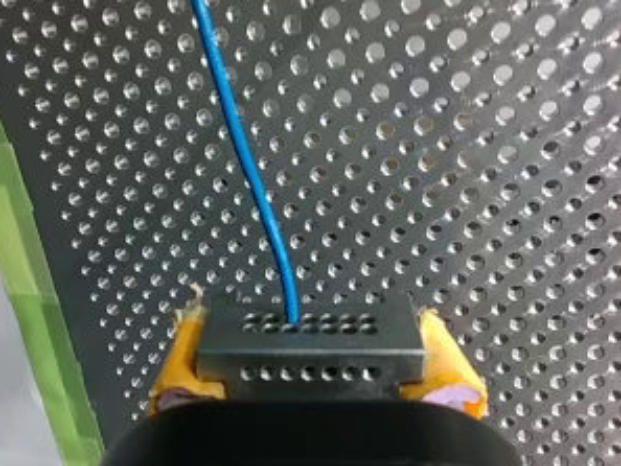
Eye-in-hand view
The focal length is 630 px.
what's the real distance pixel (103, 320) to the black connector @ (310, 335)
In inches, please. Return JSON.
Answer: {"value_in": 13.8}
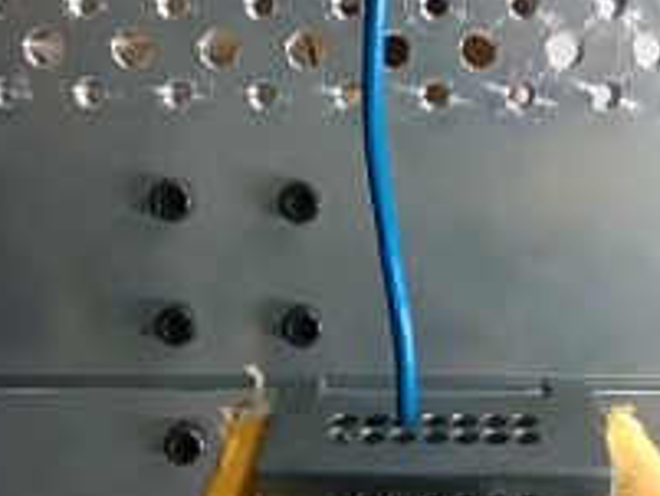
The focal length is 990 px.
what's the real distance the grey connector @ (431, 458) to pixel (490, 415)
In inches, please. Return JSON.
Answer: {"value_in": 0.5}
